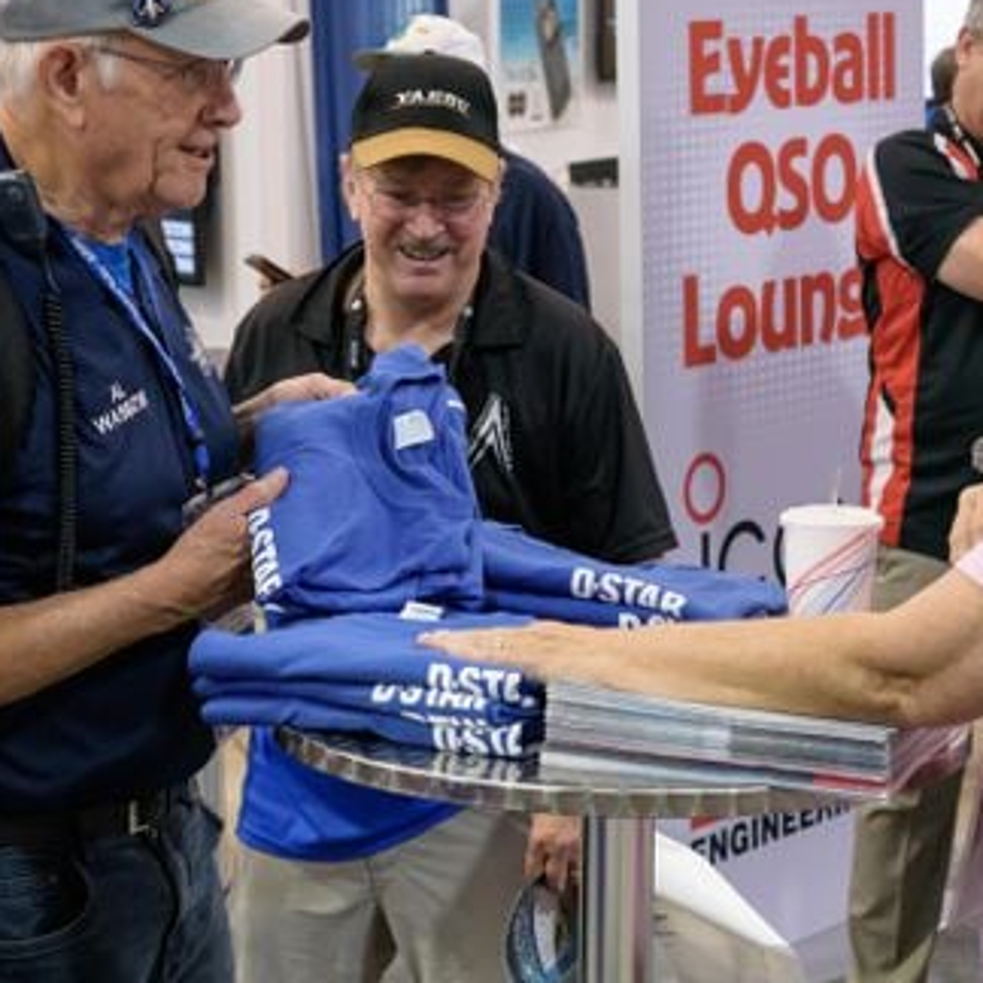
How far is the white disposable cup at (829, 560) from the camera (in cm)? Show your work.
Endpoints: (829, 503), (829, 613)
Actual span ≈ 9.0 cm
Span in the image = 613 − 503 = 110 px
Focal length ≈ 2350 px
Distance from the camera = focal length × actual span / span in the image = 2350 × 9.0 / 110 = 192.3 cm
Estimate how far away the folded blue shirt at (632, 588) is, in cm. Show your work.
Endpoints: (479, 550), (786, 612)
Actual span ≈ 25.3 cm
Span in the image = √((786 − 479)² + (612 − 550)²) = 313 px
Distance from the camera = focal length × actual span / span in the image = 2350 × 25.3 / 313 = 190.0 cm
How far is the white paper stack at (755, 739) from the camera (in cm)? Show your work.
Endpoints: (544, 715), (953, 763)
Actual span ≈ 27.4 cm
Span in the image = √((953 − 544)² + (763 − 715)²) = 412 px
Distance from the camera = focal length × actual span / span in the image = 2350 × 27.4 / 412 = 156.3 cm
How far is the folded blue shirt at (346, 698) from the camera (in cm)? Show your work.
Endpoints: (195, 694), (543, 694)
Actual span ≈ 24.6 cm
Span in the image = 543 − 195 = 348 px
Distance from the camera = focal length × actual span / span in the image = 2350 × 24.6 / 348 = 166.1 cm
